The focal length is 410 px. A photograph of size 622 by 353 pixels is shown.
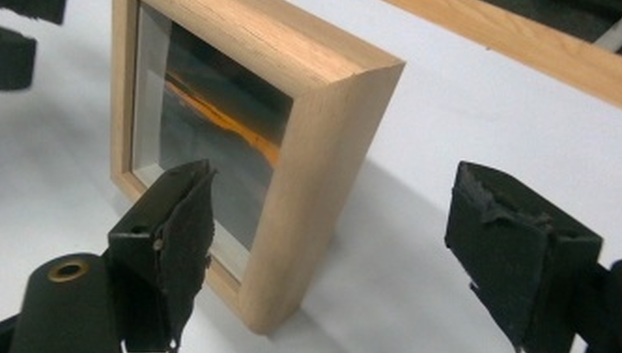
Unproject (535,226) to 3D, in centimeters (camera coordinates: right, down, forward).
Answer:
(4.0, 0.9, 7.4)

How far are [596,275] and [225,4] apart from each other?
122 millimetres

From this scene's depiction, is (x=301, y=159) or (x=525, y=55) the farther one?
(x=525, y=55)

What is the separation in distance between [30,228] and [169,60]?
0.12m

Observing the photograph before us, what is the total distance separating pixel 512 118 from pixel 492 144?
0.100 ft

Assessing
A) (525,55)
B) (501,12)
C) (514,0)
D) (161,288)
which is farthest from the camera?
(514,0)

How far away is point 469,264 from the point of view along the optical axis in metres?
0.09

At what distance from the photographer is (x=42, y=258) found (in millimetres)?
198

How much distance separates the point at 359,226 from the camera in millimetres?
215

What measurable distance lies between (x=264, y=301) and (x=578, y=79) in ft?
1.01

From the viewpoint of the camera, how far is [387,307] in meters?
0.19

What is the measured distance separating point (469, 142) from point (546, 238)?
0.636 feet

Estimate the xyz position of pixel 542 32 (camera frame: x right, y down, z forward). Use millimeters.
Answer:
(203, -127, 364)

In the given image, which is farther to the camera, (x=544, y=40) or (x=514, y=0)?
(x=514, y=0)

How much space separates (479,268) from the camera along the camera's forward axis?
9.0 centimetres

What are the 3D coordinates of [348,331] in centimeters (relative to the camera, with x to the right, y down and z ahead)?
(1.6, 6.9, 18.2)

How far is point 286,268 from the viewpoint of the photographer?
0.486 ft

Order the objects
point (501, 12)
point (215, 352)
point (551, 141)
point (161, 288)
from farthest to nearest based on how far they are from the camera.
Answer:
point (501, 12)
point (551, 141)
point (215, 352)
point (161, 288)

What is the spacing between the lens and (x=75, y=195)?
0.730ft

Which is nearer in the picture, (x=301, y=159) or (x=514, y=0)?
(x=301, y=159)

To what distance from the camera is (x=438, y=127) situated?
0.26 metres

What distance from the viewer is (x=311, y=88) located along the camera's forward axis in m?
0.11

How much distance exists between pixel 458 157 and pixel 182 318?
20.6cm
